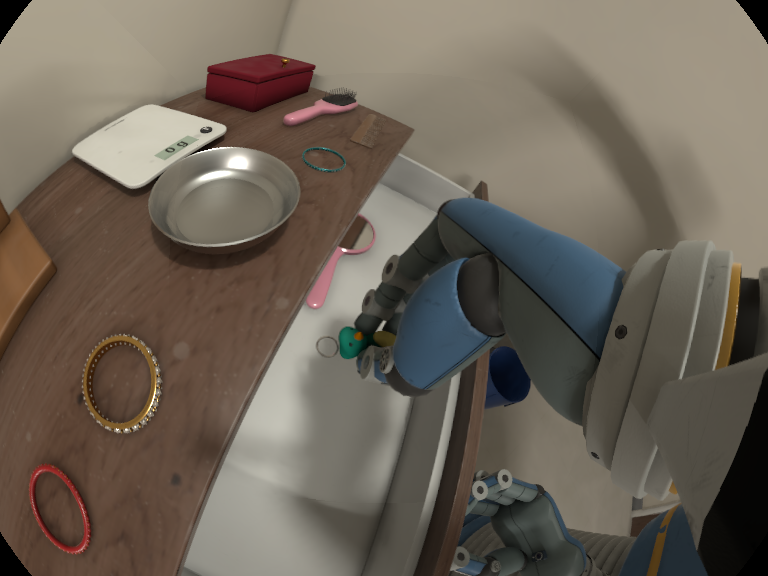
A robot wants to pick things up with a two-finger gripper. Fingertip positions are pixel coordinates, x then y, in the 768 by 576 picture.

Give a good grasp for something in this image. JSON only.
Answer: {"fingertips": [[105, 439], [145, 331]]}

